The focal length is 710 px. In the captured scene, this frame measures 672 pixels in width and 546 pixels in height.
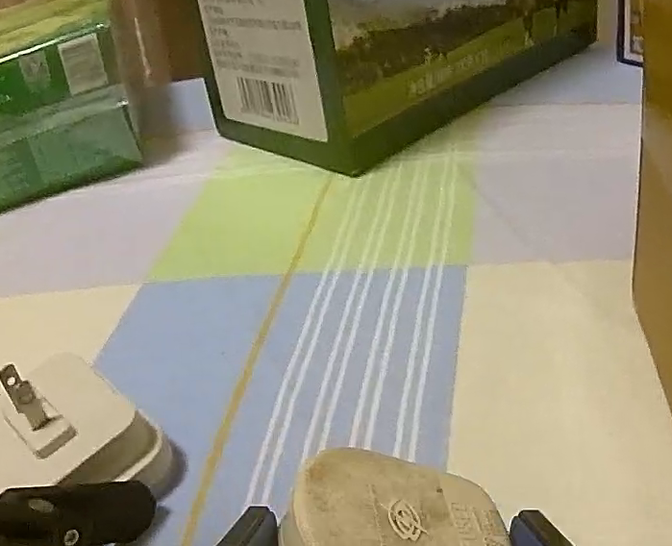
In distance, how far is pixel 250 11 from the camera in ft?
1.19

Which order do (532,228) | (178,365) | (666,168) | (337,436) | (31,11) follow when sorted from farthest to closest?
(31,11), (532,228), (178,365), (337,436), (666,168)

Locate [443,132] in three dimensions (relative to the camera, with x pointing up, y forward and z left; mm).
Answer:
(81, 405, -60)

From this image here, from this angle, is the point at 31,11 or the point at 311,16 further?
the point at 31,11

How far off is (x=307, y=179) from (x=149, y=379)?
15.5cm

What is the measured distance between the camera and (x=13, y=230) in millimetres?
399

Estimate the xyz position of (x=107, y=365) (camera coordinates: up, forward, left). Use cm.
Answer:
(-3.6, 28.0, 9.3)

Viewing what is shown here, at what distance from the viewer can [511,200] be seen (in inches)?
13.12

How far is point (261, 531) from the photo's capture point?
126mm

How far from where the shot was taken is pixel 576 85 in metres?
0.44

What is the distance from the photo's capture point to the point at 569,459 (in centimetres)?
20.4

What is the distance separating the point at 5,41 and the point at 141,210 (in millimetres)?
152

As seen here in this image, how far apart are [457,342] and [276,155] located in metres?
0.20

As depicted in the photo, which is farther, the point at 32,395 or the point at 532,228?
the point at 532,228

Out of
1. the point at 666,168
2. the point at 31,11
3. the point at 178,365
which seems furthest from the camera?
the point at 31,11

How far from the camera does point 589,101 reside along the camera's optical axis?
1.378ft

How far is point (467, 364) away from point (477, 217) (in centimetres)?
9.9

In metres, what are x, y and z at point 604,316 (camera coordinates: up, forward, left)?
(-0.015, 0.255, -0.099)

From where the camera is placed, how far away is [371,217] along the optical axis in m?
0.34

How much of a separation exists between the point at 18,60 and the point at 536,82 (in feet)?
1.06

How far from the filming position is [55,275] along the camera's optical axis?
1.133 ft

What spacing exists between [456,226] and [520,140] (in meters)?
0.09

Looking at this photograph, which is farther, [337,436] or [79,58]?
[79,58]
